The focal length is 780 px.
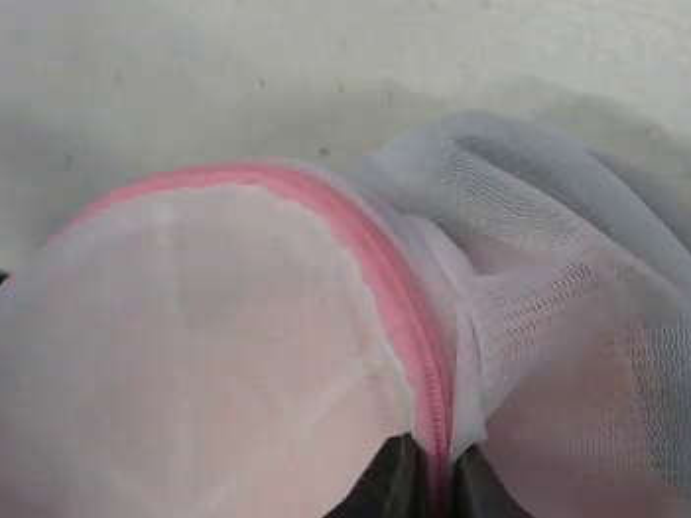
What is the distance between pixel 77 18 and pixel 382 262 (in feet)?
0.701

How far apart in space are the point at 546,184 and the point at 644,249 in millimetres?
27

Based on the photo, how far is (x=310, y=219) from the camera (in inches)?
6.44

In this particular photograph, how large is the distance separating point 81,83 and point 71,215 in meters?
0.053

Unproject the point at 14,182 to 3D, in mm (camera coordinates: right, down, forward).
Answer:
(-141, -32, 356)

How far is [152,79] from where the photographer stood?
29.0 centimetres

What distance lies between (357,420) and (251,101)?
13.6cm

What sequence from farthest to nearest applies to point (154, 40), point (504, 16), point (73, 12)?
1. point (73, 12)
2. point (154, 40)
3. point (504, 16)

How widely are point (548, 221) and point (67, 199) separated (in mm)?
226

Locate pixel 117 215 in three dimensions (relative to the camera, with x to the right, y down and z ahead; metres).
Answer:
(-0.055, -0.010, 0.198)

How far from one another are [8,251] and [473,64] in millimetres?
247

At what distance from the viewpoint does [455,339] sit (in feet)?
0.476

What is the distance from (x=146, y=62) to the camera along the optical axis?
291 mm

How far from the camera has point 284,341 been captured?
0.557ft

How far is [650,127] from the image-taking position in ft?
0.587

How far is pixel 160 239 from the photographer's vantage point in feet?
0.625

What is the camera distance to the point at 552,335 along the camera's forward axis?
15.0cm

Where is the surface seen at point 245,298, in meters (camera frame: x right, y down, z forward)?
(-0.022, 0.009, 0.177)

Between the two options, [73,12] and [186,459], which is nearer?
[186,459]

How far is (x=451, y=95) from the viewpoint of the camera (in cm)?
21.3

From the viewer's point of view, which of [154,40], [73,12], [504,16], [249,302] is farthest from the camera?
[73,12]
